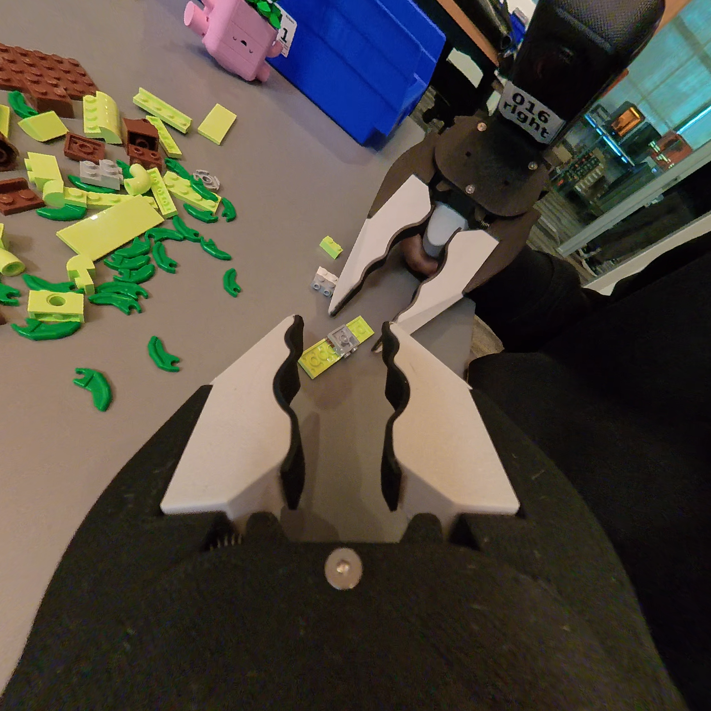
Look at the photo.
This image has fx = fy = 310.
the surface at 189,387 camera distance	143 mm
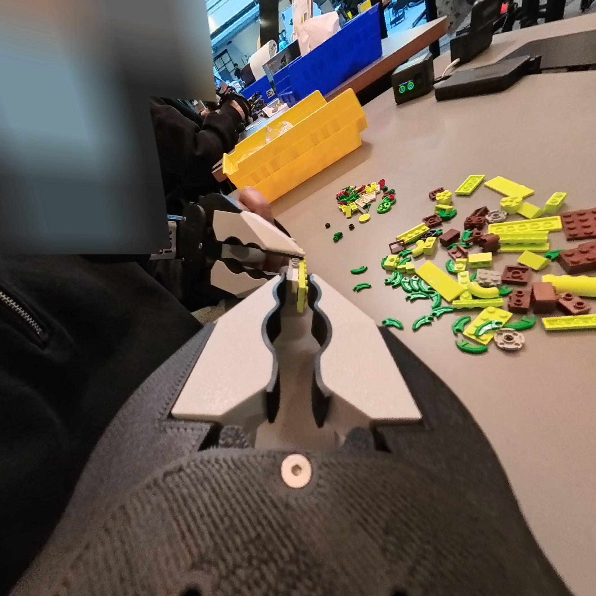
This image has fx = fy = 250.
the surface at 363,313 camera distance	98 mm
